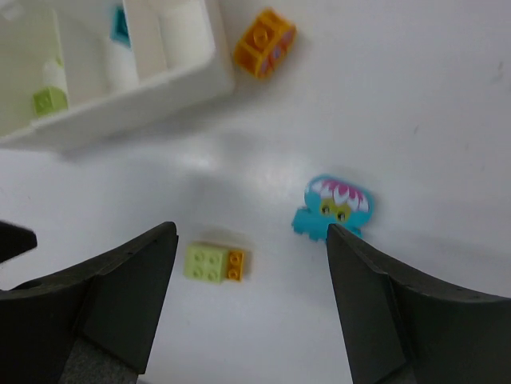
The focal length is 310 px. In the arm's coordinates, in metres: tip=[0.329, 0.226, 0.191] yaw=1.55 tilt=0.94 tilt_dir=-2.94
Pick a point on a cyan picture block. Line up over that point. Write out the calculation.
Cyan picture block: pixel (335, 204)
Going straight down, the gripper lands at: (303, 215)
Gap right in the picture ≈ 0.029 m
Gap up in the picture ≈ 0.011 m
Picture right, in the arm's axes = (cos(yaw), sin(yaw)) = (cos(1.55), sin(1.55)) = (0.021, 1.000)
Picture up, in the arm's axes = (-sin(yaw), cos(yaw)) = (-1.000, 0.021)
Move = gap right × picture right + gap up × picture up = 0.029 × (0.021, 1.000) + 0.011 × (-1.000, 0.021) = (-0.010, 0.029) m
Goal = tip + move = (0.329, 0.226) + (-0.010, 0.029) = (0.319, 0.255) m
Distance to move = √((-0.010)² + 0.029²) = 0.031 m
Lined up before the move (within 0.02 m)? 0.031 ≥ 0.02, so no
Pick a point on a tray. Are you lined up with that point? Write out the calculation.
Tray: pixel (160, 89)
Going straight down, the gripper lands at: (303, 215)
Gap right in the picture ≈ -0.120 m
Gap up in the picture ≈ 0.113 m
Picture right, in the arm's axes = (cos(yaw), sin(yaw)) = (cos(1.55), sin(1.55)) = (0.021, 1.000)
Picture up, in the arm's axes = (-sin(yaw), cos(yaw)) = (-1.000, 0.021)
Move = gap right × picture right + gap up × picture up = -0.120 × (0.021, 1.000) + 0.113 × (-1.000, 0.021) = (-0.116, -0.118) m
Goal = tip + move = (0.329, 0.226) + (-0.116, -0.118) = (0.213, 0.108) m
Distance to move = √((-0.116)² + (-0.118)²) = 0.165 m
Lined up (within 0.02 m)? 0.165 ≥ 0.02, so no
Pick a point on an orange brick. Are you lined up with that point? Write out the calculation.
Orange brick: pixel (265, 42)
Going straight down, the gripper lands at: (303, 215)
Gap right in the picture ≈ -0.035 m
Gap up in the picture ≈ 0.164 m
Picture right, in the arm's axes = (cos(yaw), sin(yaw)) = (cos(1.55), sin(1.55)) = (0.021, 1.000)
Picture up, in the arm's axes = (-sin(yaw), cos(yaw)) = (-1.000, 0.021)
Move = gap right × picture right + gap up × picture up = -0.035 × (0.021, 1.000) + 0.164 × (-1.000, 0.021) = (-0.165, -0.032) m
Goal = tip + move = (0.329, 0.226) + (-0.165, -0.032) = (0.164, 0.194) m
Distance to move = √((-0.165)² + (-0.032)²) = 0.168 m
Lined up (within 0.02 m)? 0.168 ≥ 0.02, so no
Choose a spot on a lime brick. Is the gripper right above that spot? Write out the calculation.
Lime brick: pixel (50, 99)
Going straight down, the gripper lands at: (303, 215)
Gap right in the picture ≈ -0.317 m
Gap up in the picture ≈ 0.137 m
Picture right, in the arm's axes = (cos(yaw), sin(yaw)) = (cos(1.55), sin(1.55)) = (0.021, 1.000)
Picture up, in the arm's axes = (-sin(yaw), cos(yaw)) = (-1.000, 0.021)
Move = gap right × picture right + gap up × picture up = -0.317 × (0.021, 1.000) + 0.137 × (-1.000, 0.021) = (-0.144, -0.314) m
Goal = tip + move = (0.329, 0.226) + (-0.144, -0.314) = (0.185, -0.088) m
Distance to move = √((-0.144)² + (-0.314)²) = 0.345 m
Lined up (within 0.02 m)? 0.345 ≥ 0.02, so no
